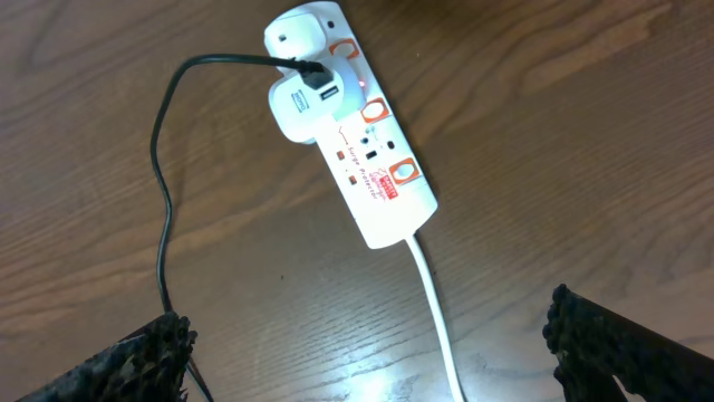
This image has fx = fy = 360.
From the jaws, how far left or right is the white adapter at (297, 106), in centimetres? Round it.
4 centimetres to the left
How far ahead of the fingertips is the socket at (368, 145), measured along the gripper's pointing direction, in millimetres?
208 millimetres
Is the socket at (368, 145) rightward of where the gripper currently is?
yes
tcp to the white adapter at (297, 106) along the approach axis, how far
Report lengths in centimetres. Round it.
19 centimetres
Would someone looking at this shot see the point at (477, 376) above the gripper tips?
no
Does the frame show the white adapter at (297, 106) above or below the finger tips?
above
